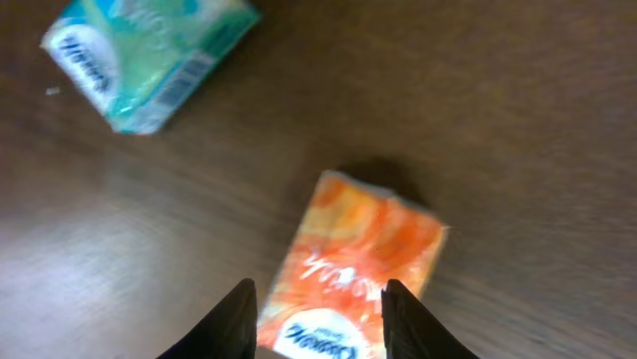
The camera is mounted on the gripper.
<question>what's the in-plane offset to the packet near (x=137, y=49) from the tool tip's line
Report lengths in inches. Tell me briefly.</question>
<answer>About 2.9in to the left and 2.5in up.</answer>
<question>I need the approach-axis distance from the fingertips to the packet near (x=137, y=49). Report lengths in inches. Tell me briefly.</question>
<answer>Around 2.8in forward.</answer>
